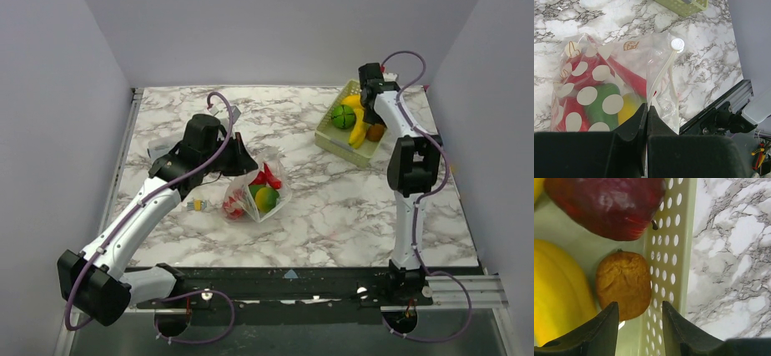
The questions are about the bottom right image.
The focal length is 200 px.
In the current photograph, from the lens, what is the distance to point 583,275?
7.41 inches

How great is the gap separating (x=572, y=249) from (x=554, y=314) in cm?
7.7

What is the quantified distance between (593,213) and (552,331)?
3.45 inches

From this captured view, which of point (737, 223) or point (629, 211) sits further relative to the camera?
point (737, 223)

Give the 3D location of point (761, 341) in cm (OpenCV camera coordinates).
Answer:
(1.9, 1.3, 3.3)

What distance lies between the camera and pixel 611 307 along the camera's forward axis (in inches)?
5.00

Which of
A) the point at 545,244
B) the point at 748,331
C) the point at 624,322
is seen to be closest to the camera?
the point at 545,244

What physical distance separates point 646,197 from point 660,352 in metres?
0.135

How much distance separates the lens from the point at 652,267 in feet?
0.629

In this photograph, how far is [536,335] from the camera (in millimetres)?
128

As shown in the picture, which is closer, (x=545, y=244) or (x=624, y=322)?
(x=545, y=244)

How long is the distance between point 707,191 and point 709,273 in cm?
9.7

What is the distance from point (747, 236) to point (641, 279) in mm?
163

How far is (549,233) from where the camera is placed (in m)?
0.184

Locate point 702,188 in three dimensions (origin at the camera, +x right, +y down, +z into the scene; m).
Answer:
(0.056, -0.089, 0.229)

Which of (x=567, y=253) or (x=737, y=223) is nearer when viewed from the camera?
(x=567, y=253)

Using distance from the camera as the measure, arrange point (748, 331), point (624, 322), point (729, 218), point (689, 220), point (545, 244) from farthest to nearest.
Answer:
point (748, 331) → point (729, 218) → point (624, 322) → point (545, 244) → point (689, 220)

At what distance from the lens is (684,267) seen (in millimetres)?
142

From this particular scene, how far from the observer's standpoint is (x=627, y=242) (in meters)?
0.209

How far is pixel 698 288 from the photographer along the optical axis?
245 millimetres

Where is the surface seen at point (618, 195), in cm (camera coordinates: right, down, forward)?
(-2.3, -4.8, 13.5)

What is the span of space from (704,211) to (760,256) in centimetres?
10.6

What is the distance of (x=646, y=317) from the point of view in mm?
212
